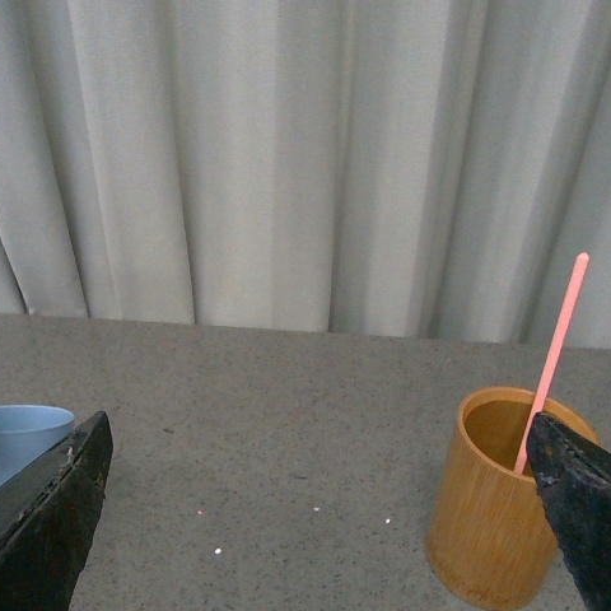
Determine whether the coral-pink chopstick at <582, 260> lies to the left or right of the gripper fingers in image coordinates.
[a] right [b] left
a
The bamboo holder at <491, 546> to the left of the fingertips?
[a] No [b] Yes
a
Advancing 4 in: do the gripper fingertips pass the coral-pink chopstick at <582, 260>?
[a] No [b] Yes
a
